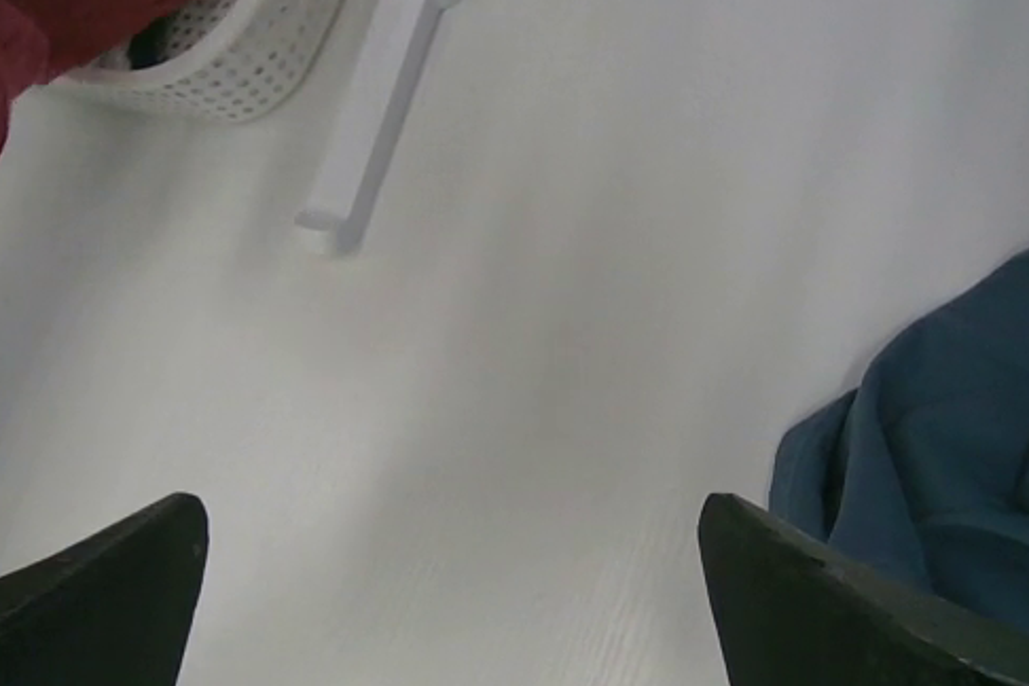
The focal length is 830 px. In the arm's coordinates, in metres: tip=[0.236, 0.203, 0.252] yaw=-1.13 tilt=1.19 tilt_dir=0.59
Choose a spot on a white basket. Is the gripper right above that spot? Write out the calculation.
White basket: at (244, 45)
Spot straight below the gripper: (653, 586)
Error right in the image ≈ -0.184 m
Error up in the image ≈ 0.278 m
Image right, in the arm's axes = (cos(yaw), sin(yaw)) = (cos(-1.13), sin(-1.13)) = (0.427, -0.904)
Image up, in the arm's axes = (-sin(yaw), cos(yaw)) = (0.904, 0.427)
Move = error right * image right + error up * image up = -0.184 * (0.427, -0.904) + 0.278 * (0.904, 0.427) = (0.173, 0.285) m
Target = tip + move = (0.236, 0.203) + (0.173, 0.285) = (0.409, 0.488) m
Length of the move = sqrt(0.173^2 + 0.285^2) = 0.333 m
Lined up (within 0.02 m)? 0.333 >= 0.02, so no
